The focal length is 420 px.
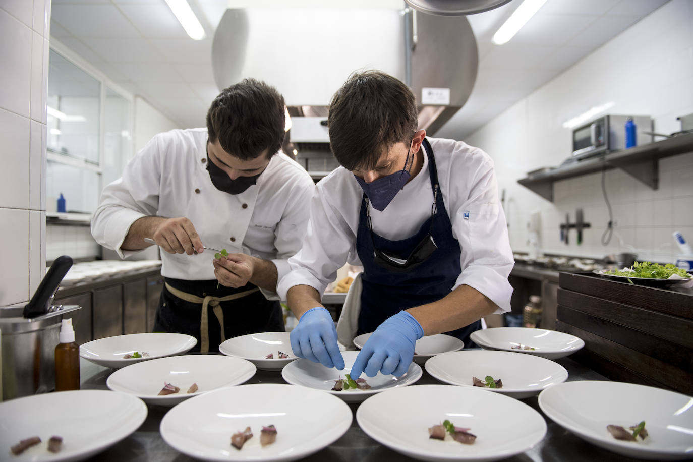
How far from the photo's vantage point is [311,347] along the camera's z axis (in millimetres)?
1127

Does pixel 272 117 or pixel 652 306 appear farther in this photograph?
pixel 272 117

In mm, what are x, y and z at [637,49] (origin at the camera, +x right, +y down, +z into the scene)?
(2532, -1580, 3633)

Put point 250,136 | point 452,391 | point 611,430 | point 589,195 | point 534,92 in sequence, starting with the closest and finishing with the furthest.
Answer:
point 611,430, point 452,391, point 250,136, point 589,195, point 534,92

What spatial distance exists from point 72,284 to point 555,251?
4.90 m

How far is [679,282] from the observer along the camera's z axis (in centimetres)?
104

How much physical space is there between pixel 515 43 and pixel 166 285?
153 inches

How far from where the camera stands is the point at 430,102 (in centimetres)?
257

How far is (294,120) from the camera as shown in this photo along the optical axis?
327 centimetres

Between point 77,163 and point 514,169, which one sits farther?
point 514,169

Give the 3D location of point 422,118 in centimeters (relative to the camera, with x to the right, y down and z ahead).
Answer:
(52, -77, 287)

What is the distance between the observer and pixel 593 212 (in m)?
4.24

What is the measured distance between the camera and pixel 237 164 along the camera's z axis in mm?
1550

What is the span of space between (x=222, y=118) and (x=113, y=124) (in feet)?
15.6

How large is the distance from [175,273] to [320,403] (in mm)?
1204

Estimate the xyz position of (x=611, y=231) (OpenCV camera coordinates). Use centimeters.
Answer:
(252, 1, 398)

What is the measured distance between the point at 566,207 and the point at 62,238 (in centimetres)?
548

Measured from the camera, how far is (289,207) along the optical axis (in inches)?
73.9

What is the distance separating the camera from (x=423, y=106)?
8.59ft

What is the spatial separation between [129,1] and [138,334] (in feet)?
10.8

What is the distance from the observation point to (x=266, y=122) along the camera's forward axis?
148 cm

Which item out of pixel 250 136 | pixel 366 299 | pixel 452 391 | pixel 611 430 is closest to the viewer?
pixel 611 430

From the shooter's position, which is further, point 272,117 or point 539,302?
point 539,302
